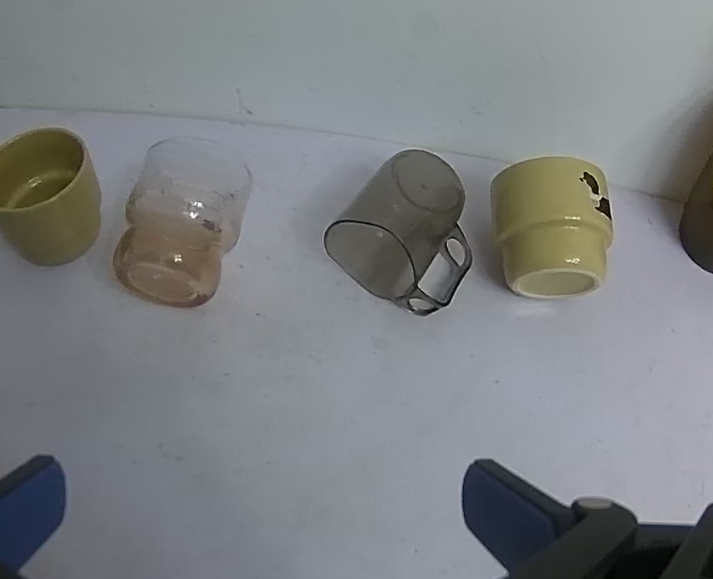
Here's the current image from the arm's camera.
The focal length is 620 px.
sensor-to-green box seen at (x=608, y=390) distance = Not in view
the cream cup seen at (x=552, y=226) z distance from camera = 38.7 cm
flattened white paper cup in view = No
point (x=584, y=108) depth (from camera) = 45.0 cm
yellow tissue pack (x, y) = Not visible
